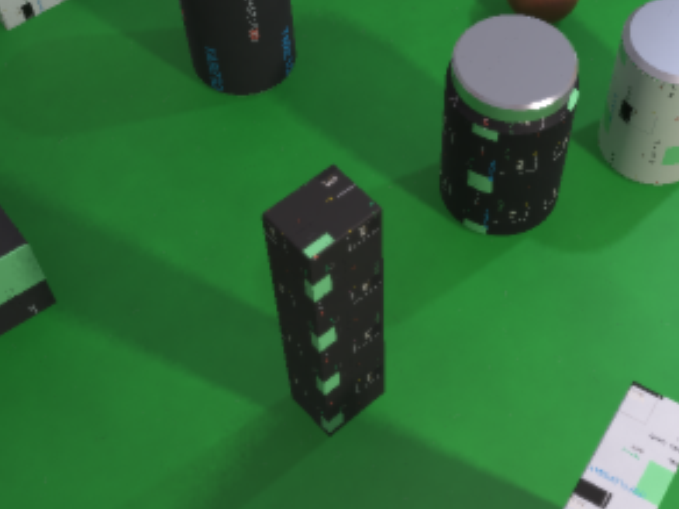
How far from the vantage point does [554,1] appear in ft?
2.750

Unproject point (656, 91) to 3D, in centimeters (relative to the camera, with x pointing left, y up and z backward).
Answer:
(-19.5, 10.0, -71.7)

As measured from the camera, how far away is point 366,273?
590mm

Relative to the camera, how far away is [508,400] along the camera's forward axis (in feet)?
2.339

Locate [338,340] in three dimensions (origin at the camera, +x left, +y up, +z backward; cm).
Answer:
(0.0, -4.5, -62.0)

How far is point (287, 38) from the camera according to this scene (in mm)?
826

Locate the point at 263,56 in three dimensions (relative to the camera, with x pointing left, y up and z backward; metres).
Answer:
(0.051, 0.134, -0.818)

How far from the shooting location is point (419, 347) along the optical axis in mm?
735

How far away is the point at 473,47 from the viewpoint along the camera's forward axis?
0.692 m

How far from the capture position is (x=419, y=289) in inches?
29.85

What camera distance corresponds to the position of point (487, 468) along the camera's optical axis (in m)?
0.690

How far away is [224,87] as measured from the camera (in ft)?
2.756
